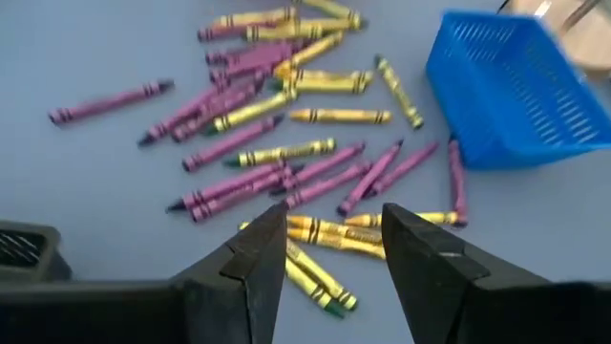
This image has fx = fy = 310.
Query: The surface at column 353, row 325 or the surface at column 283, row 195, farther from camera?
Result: the surface at column 283, row 195
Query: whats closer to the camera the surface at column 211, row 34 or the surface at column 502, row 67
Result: the surface at column 211, row 34
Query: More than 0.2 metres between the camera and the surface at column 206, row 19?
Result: yes
